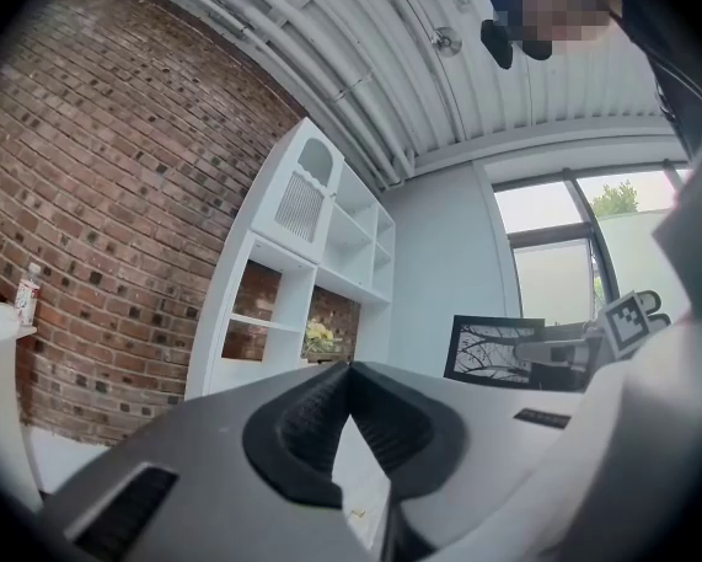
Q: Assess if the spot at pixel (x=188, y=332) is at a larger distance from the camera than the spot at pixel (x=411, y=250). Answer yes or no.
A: no
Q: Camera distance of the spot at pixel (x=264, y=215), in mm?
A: 513 mm
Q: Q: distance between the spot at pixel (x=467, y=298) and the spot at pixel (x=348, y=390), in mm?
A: 1363 mm
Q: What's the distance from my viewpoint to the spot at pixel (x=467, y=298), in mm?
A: 1192 mm
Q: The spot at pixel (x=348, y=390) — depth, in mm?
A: 107 mm
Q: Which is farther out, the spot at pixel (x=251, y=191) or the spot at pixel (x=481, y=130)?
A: the spot at pixel (x=481, y=130)
